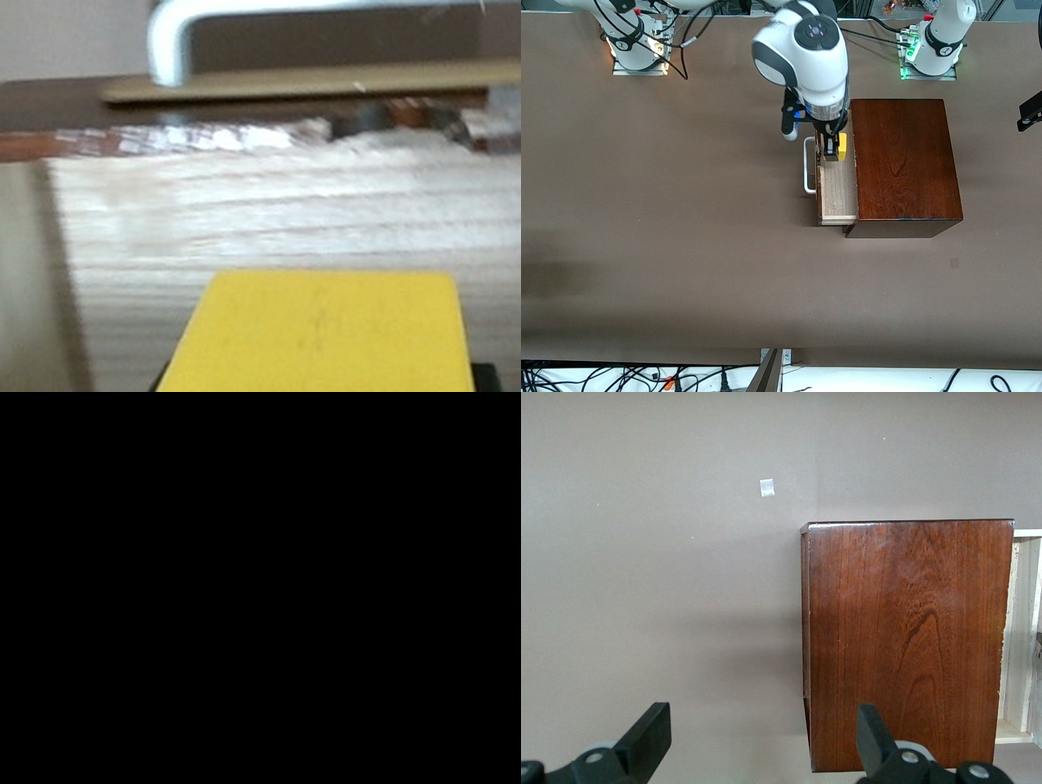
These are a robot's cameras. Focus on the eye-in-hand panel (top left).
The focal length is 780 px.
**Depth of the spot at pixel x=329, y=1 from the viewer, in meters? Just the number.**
0.243

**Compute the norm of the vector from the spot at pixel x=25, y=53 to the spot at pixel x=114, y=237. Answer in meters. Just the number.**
0.162

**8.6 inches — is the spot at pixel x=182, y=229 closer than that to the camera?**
no

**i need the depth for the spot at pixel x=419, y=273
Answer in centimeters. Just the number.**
15.5

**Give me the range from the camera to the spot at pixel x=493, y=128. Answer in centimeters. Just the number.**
21.2

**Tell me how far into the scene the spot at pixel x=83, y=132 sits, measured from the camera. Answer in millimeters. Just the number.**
241

